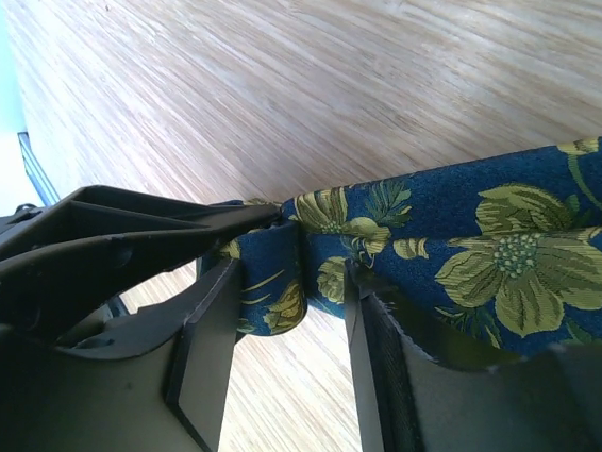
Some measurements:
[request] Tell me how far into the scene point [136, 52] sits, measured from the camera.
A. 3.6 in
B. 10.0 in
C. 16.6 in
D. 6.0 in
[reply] B
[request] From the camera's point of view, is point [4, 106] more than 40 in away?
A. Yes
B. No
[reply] B
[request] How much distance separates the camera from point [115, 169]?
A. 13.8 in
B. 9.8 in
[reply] A
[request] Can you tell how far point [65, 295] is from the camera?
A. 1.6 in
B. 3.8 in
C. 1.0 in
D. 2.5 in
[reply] B
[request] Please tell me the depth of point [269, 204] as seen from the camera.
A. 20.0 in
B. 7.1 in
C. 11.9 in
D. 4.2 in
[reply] B
